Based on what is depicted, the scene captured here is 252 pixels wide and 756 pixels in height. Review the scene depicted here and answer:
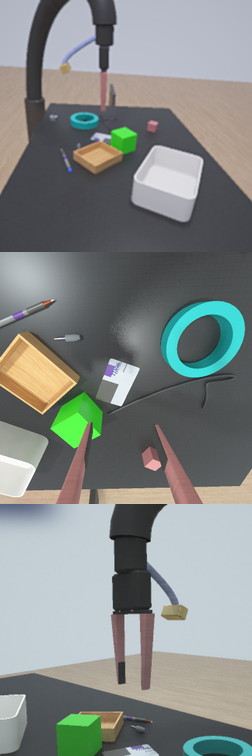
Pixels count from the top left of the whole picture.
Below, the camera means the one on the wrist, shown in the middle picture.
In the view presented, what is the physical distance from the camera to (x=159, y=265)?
182 millimetres

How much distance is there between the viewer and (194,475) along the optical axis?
1.315 feet

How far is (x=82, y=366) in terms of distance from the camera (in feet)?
0.755

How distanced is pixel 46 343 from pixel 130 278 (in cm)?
15.3

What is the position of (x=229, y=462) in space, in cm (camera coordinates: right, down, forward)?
(25.9, 21.5, 38.6)

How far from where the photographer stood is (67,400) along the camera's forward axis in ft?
0.842

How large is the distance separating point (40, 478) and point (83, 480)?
119 millimetres

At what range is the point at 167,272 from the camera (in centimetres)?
18.7

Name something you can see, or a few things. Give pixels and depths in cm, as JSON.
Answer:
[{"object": "pen", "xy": [16, 316], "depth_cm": 17.9}, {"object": "plug", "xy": [69, 337], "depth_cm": 19.8}, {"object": "card", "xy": [116, 382], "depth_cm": 24.9}, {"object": "tray", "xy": [33, 373], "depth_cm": 22.2}, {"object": "block", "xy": [77, 419], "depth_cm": 20.7}]

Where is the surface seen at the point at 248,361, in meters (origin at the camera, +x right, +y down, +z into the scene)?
(0.204, -0.027, 0.259)

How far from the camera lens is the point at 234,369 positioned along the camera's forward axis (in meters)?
0.263

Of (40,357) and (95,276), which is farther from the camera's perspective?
(40,357)

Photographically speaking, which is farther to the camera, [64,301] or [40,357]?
[40,357]

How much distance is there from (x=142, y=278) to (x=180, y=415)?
25.3cm

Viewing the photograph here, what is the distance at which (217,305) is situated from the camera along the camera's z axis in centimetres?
18.9

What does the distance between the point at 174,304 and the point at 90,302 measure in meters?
0.117

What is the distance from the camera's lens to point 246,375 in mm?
270

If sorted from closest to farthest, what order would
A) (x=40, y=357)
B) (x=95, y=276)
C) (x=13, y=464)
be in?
1. (x=95, y=276)
2. (x=40, y=357)
3. (x=13, y=464)
